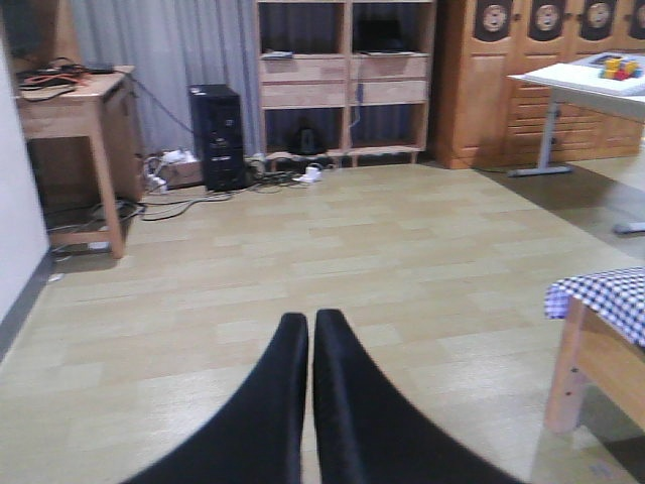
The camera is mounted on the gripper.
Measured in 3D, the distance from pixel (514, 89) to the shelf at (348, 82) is 1.14 m.
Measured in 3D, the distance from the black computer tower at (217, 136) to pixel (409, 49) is 1.59 m.
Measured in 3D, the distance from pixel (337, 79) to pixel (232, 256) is 1.60 m.
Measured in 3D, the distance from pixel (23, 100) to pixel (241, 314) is 1.18 m.
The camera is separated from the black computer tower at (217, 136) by 2.98 m.
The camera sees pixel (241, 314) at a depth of 1.82 m.
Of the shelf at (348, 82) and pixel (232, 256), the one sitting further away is the shelf at (348, 82).
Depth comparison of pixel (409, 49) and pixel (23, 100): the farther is pixel (409, 49).
